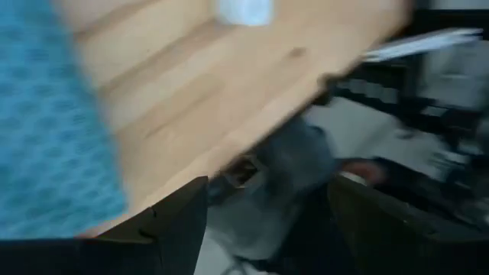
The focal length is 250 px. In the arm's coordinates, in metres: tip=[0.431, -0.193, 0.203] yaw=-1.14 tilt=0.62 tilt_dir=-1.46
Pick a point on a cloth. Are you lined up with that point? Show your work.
Cloth: at (70, 134)
Where the gripper would land if lowered vertically: (147, 77)
Error right in the image ≈ -0.076 m
Error up in the image ≈ -0.021 m
Image right, in the arm's axes = (cos(yaw), sin(yaw)) = (cos(-1.14), sin(-1.14)) = (0.418, -0.909)
Image up, in the arm's axes = (-sin(yaw), cos(yaw)) = (0.909, 0.418)
Move = error right × image right + error up × image up = -0.076 × (0.418, -0.909) + (-0.021) × (0.909, 0.418) = (-0.051, 0.060) m
New position = tip + move = (0.431, -0.193) + (-0.051, 0.060) = (0.380, -0.133) m
Distance to move = √((-0.051)² + 0.060²) = 0.079 m
Lined up (within 0.02 m)? 0.079 ≥ 0.02, so no
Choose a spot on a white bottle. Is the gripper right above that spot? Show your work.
White bottle: at (248, 12)
Where the gripper would land if lowered vertically: (147, 77)
Error right in the image ≈ 0.089 m
Error up in the image ≈ 0.058 m
Image right, in the arm's axes = (cos(yaw), sin(yaw)) = (cos(-1.14), sin(-1.14)) = (0.418, -0.909)
Image up, in the arm's axes = (-sin(yaw), cos(yaw)) = (0.909, 0.418)
Move = error right × image right + error up × image up = 0.089 × (0.418, -0.909) + 0.058 × (0.909, 0.418) = (0.090, -0.057) m
New position = tip + move = (0.431, -0.193) + (0.090, -0.057) = (0.521, -0.250) m
Distance to move = √(0.090² + (-0.057)²) = 0.107 m
Lined up (within 0.02 m)? 0.107 ≥ 0.02, so no
